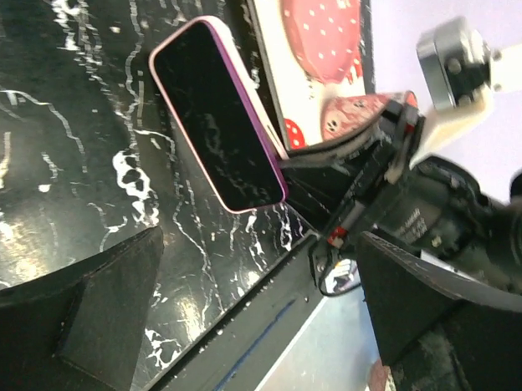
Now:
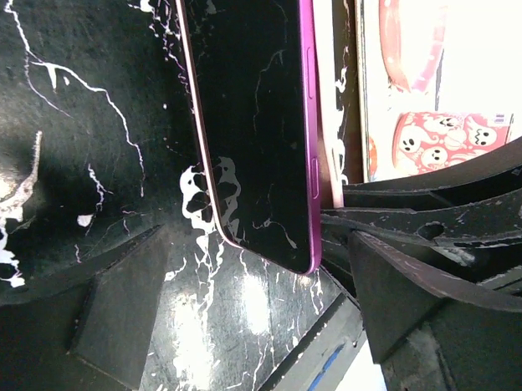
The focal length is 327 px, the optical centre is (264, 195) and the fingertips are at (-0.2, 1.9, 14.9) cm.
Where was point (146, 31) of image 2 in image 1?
[72, 63]
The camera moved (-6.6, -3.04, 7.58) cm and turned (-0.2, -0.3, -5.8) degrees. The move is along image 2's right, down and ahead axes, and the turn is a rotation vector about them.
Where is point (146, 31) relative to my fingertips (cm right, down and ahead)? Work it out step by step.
Match in image 1: (72, 63)
Lens distortion: small
Corrected for the turn = (72, 63) rotated by (0.2, 0.3, 5.8) degrees = (88, 43)
Disparity in x = 88 - 146 = -58 px
Pixels from centre = 88 - 264 = -176 px
Depth = (focal length × move right - pixels from centre × move ahead) / disparity = (327 × (-6.6) - (-176) × 7.58) / (-58) = (-2158.2 - (-1334.08)) / (-58) = -824.12 / (-58) = 14.2 cm
Right of the camera = (x - centre x) × depth / focal length = (146 - 264) × 14.2 / 327 = -5.1 cm
Down from the camera = (y - centre y) × depth / focal length = (31 - 195) × 14.2 / 327 = -7.1 cm
From the fingertips = (right, down, depth) - fingertips = (-5.1, -7.1, 14.2) - (-0.2, 1.9, 14.9) = (-4.9, -9.0, -0.7) cm
Is that point where the fingertips would close? no
